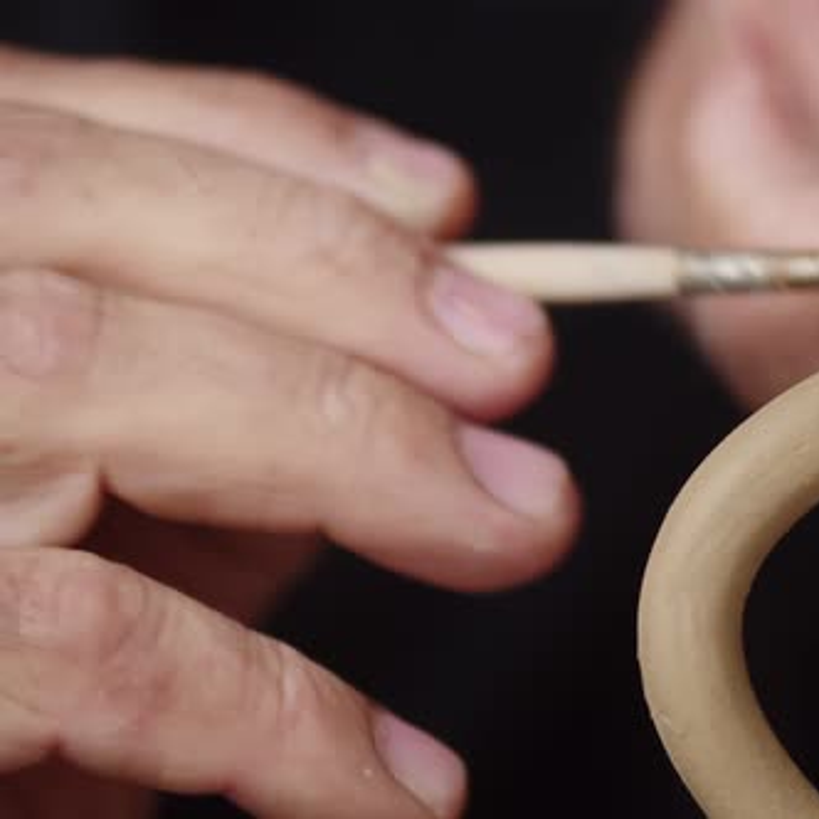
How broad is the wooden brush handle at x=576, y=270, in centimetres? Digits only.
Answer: 0.7
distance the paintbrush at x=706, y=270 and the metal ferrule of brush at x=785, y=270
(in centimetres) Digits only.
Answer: 1.0
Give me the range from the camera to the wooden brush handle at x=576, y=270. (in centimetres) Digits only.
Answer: 35.7
